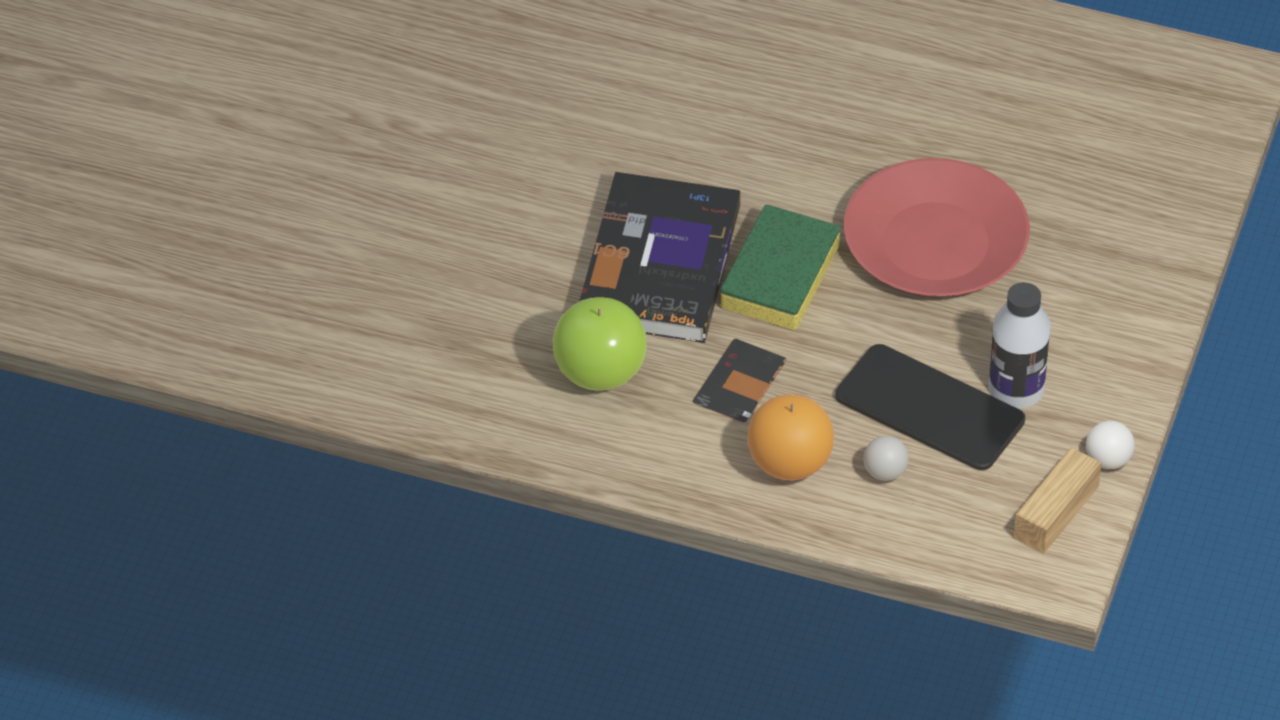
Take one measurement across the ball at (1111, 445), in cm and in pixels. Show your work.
Physical size ≈ 4.2 cm
Opposite edges: (1094, 428), (1127, 461)
Size in the image = √((1127 − 1094)² + (461 − 428)²) = 47 px
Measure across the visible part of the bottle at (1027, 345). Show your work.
Physical size ≈ 4.9 cm
Opposite edges: (992, 342), (1048, 347)
Size in the image = √((1048 − 992)² + (347 − 342)²) = 56 px
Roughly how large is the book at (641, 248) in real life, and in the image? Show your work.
Physical size ≈ 12.1 cm
Opposite edges: (597, 237), (723, 270)
Size in the image = √((723 − 597)² + (270 − 237)²) = 130 px
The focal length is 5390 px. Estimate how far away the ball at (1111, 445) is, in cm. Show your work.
Distance from the camera = focal length × physical size ÷ size in the image = 5390 × 4.2 ÷ 47 = 481.7 cm
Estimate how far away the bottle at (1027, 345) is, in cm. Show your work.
Distance from the camera = focal length × physical size ÷ size in the image = 5390 × 4.9 ÷ 56 = 471.6 cm
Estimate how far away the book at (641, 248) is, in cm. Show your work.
Distance from the camera = focal length × physical size ÷ size in the image = 5390 × 12.1 ÷ 130 = 501.7 cm
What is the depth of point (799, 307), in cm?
486.2
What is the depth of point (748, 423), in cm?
480.7
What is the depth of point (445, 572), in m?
5.506
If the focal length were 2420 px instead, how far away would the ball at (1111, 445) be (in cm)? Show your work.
Distance from the camera = focal length × physical size ÷ size in the image = 2420 × 4.2 ÷ 47 = 216.3 cm
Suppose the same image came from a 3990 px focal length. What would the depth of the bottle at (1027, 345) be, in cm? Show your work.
Distance from the camera = focal length × physical size ÷ size in the image = 3990 × 4.9 ÷ 56 = 349.1 cm
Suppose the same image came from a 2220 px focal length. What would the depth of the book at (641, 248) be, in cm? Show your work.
Distance from the camera = focal length × physical size ÷ size in the image = 2220 × 12.1 ÷ 130 = 206.6 cm
